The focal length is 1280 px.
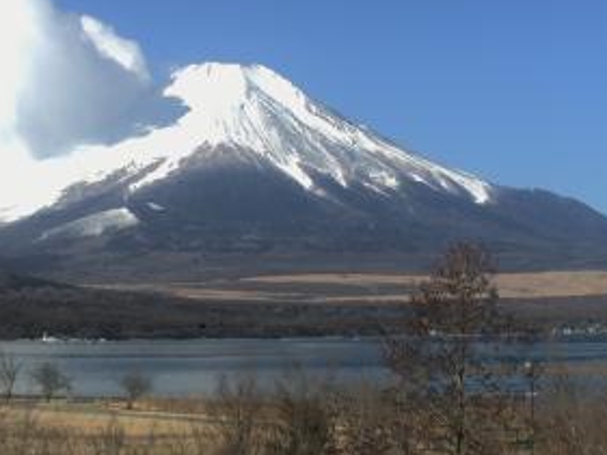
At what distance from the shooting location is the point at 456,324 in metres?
27.7

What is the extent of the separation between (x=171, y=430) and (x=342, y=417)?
14.7m

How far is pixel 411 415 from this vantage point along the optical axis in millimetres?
28068

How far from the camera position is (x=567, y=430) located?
57.8ft

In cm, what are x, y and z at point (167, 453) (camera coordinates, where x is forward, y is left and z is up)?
(3363, 355, -589)

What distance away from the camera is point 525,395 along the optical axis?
29.3 meters

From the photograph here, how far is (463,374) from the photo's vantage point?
27.4m

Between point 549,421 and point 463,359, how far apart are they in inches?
148

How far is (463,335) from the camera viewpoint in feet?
90.5

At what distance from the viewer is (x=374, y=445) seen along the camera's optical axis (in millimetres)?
28566

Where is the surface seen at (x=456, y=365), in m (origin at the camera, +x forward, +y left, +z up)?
(27.38, -3.19, -2.88)

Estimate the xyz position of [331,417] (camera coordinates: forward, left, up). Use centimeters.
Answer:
(3723, -78, -542)

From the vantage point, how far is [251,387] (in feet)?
127

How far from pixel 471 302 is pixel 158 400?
5208 centimetres

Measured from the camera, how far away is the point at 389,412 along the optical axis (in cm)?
2945

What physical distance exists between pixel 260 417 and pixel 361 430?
5.23 meters

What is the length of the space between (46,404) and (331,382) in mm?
23578
